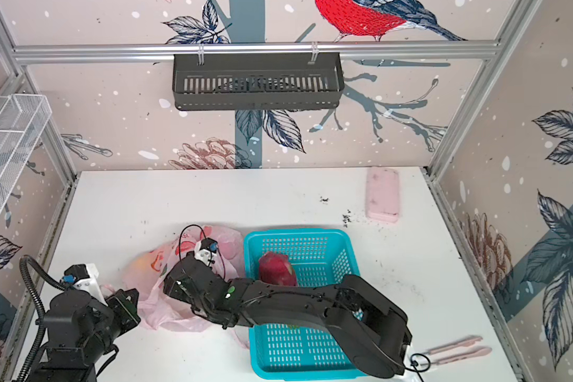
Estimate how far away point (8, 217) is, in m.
0.976
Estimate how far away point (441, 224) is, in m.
1.120
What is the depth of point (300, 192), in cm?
120.1
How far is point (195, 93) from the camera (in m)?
0.957
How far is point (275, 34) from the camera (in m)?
0.973
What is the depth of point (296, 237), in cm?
96.5
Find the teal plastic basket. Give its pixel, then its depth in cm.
(281, 350), 87.1 cm
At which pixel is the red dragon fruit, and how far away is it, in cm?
(274, 268), 91.8 cm
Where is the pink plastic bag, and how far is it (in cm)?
(143, 274), 93.2 cm
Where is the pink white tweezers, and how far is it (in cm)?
(457, 344), 85.9 cm
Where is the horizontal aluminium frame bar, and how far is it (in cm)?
(20, 52), 96.3 cm
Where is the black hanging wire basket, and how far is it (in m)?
(201, 81), 0.973 m
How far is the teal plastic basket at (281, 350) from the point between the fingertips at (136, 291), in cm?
36.1
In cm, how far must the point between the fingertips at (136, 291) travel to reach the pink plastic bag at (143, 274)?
17.4
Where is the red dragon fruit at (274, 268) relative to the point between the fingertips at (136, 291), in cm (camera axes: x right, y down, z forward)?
29.3, -1.8, 15.9
